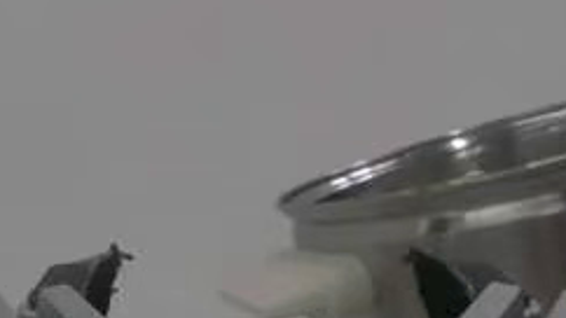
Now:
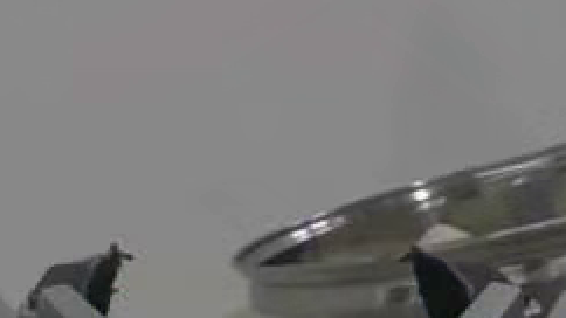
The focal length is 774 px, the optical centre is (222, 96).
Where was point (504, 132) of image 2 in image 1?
[537, 85]
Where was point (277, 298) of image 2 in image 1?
[321, 235]
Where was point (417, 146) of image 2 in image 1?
[450, 101]
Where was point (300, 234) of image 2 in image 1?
[340, 182]
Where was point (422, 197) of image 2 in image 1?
[460, 145]
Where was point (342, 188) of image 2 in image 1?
[376, 143]
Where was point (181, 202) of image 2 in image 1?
[218, 159]
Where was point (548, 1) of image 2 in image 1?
out of view
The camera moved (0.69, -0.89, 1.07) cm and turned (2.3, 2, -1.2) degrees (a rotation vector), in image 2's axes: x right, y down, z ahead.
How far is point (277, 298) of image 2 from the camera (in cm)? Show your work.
In image 1: (321, 235)
Lens distortion: small
Corrected for the turn = (321, 235) rotated by (-2.3, -2, 1.2) degrees = (291, 269)
Parallax in y = 269 − 298 = -29 px
Pixels from centre = 269 − 96 = 173 px
Depth = (focal length × move down − pixels from centre × move ahead) / parallax = (774 × (-0.89) − 173 × 1.07) / (-29) = (-688.86 − 185.11) / (-29) = -873.97 / (-29) = 30.1 cm
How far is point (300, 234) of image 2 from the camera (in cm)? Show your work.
In image 1: (340, 182)
Lens distortion: small
Corrected for the turn = (340, 182) rotated by (-2.3, -2, 1.2) degrees = (311, 215)
Parallax in y = 215 − 234 = -19 px
Pixels from centre = 215 − 96 = 119 px
Depth = (focal length × move down − pixels from centre × move ahead) / parallax = (774 × (-0.89) − 119 × 1.07) / (-19) = (-688.86 − 127.33) / (-19) = -816.19 / (-19) = 43.0 cm
